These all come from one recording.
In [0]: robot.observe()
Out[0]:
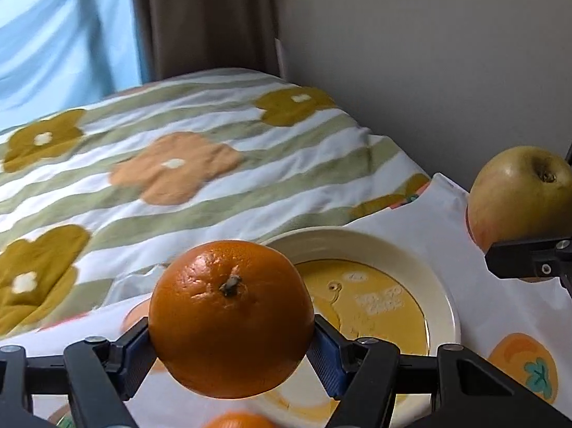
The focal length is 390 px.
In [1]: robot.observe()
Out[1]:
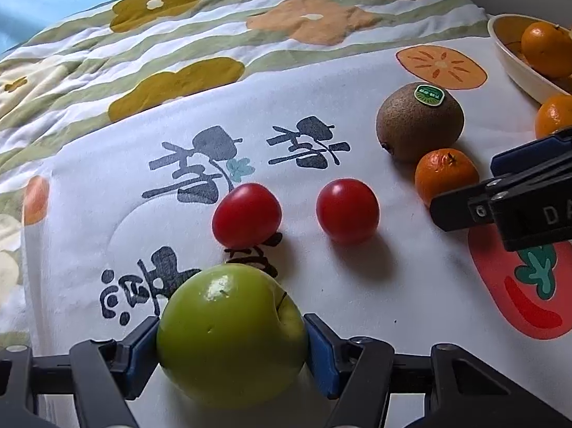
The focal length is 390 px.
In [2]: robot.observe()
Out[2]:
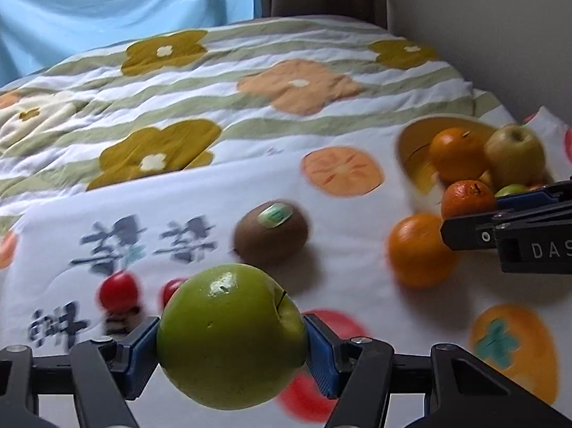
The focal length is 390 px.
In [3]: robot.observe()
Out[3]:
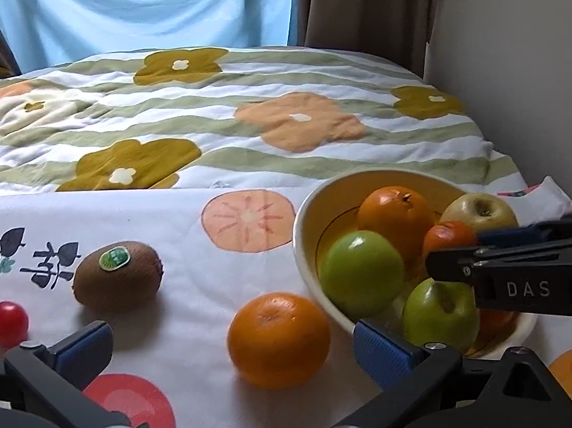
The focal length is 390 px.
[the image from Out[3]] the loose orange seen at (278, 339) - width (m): 0.059
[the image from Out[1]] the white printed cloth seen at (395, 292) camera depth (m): 0.170
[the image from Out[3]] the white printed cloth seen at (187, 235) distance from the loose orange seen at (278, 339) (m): 0.145
